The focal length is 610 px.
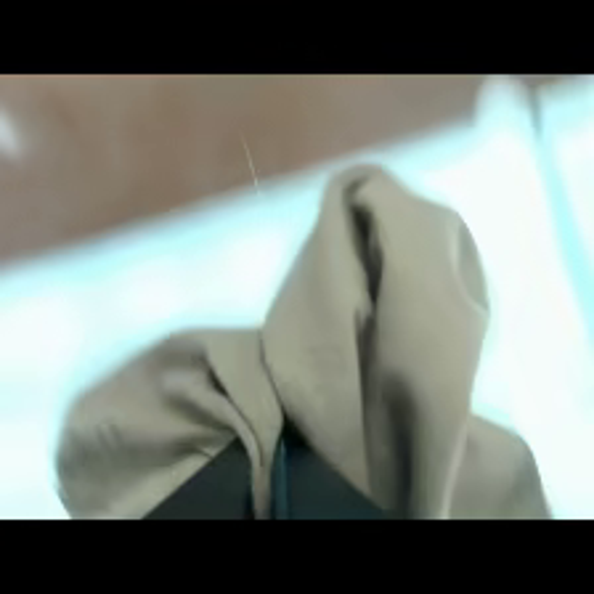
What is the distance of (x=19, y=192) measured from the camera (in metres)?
0.474
